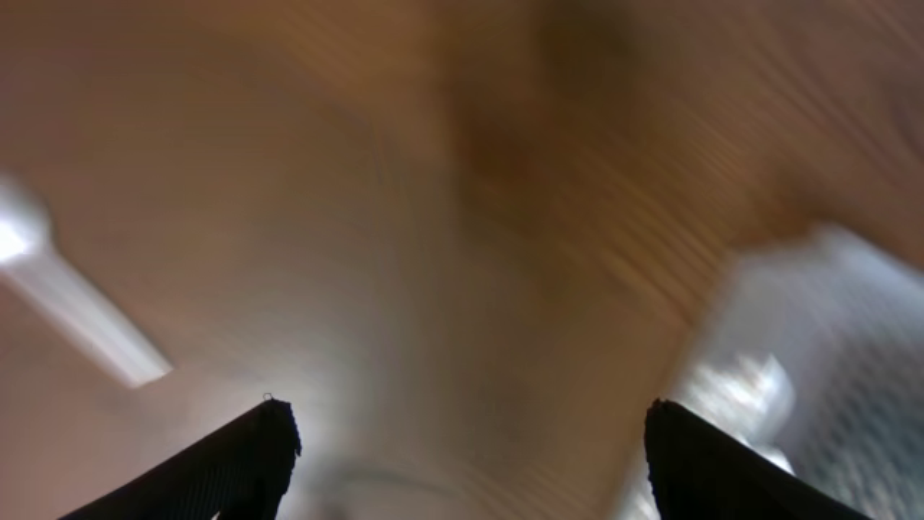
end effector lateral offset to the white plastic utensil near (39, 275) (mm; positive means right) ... -262
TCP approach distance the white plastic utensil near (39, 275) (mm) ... 181
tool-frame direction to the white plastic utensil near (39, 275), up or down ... down
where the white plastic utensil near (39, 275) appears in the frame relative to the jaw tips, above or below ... above
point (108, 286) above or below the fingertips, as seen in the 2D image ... above
